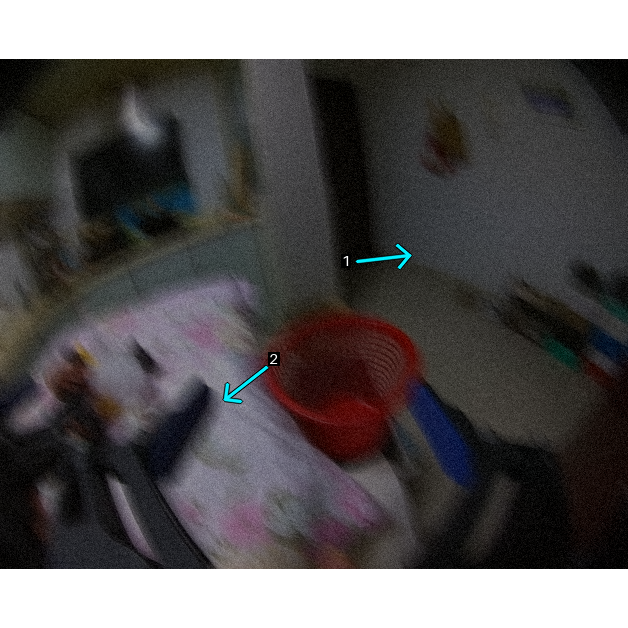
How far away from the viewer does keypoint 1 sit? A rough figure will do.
about 2.1 m
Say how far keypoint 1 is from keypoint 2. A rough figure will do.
about 2.3 m
